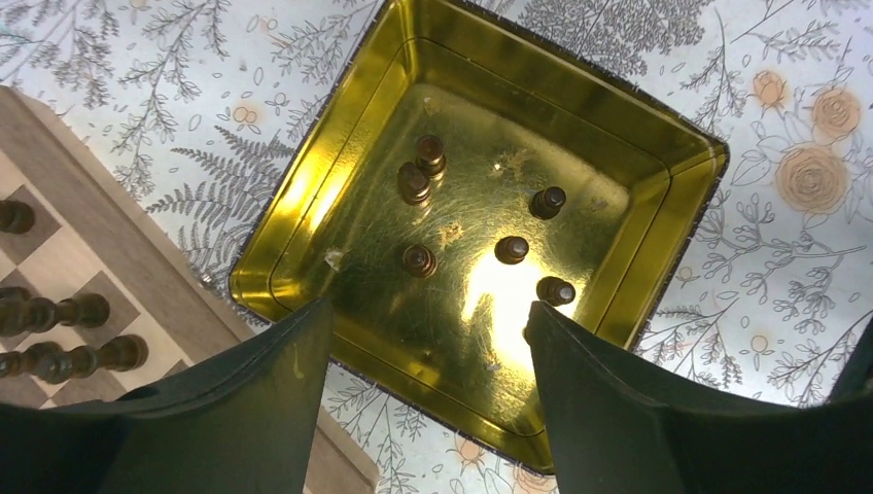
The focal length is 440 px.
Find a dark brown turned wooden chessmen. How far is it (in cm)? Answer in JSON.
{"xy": [62, 365], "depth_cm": 17.3}
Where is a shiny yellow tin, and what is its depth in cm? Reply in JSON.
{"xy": [540, 124], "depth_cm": 24.5}
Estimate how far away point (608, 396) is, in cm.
8.0
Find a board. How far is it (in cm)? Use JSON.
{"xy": [95, 247], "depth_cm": 22.2}
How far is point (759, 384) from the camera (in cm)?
23.8
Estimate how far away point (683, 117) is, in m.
0.200
